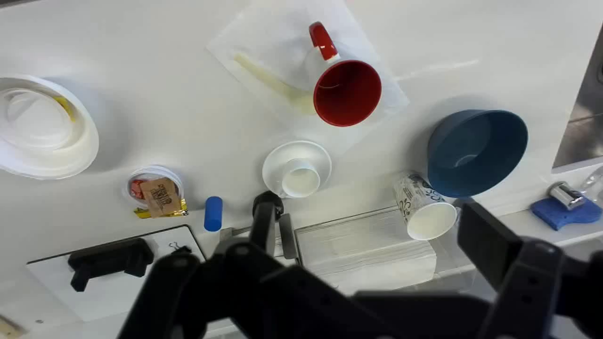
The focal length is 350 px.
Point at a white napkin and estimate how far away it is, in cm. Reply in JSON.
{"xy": [266, 36], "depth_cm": 47.6}
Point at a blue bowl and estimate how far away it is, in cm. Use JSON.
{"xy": [478, 140], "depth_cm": 64.9}
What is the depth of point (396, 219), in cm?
69.0
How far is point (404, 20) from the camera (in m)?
0.49
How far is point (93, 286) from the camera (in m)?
0.72
